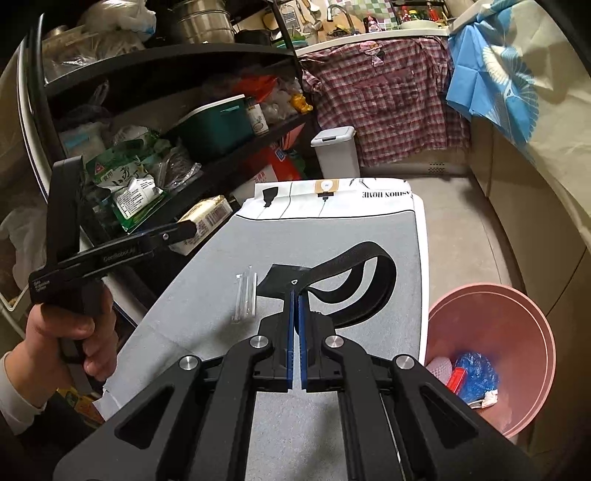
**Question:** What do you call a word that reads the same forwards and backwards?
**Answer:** A palindrome

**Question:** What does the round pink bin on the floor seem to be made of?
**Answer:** It seems to be made of plastic.

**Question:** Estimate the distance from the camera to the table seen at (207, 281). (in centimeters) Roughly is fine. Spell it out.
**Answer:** Forty-one centimetres.

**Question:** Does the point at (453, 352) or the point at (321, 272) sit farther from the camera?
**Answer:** The point at (453, 352).

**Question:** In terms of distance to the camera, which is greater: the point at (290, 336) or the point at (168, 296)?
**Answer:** The point at (168, 296).

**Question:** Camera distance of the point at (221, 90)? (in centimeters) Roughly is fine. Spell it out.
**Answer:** Seventy centimetres.

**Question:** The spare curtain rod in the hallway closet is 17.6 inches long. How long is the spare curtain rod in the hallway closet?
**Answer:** 17.6 inches

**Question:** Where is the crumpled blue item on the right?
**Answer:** It is inside the round pink bin.

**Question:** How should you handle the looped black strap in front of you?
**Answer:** Close your jaws firmly on the strap and lift it slowly so that it doesn't slip or snag.

